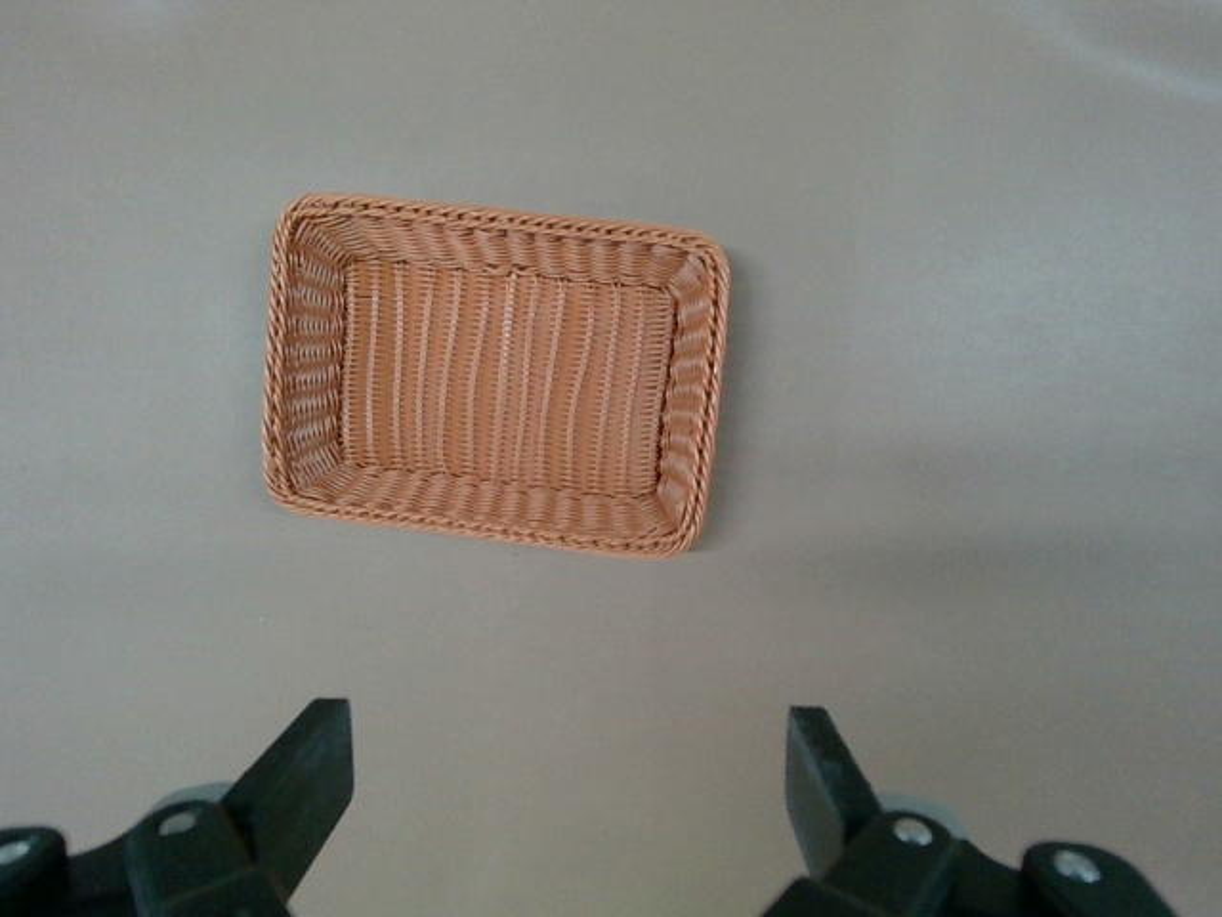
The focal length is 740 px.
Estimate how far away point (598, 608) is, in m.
0.635
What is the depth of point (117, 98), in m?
0.608
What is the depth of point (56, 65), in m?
0.607
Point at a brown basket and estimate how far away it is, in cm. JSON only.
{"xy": [493, 373], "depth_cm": 61.5}
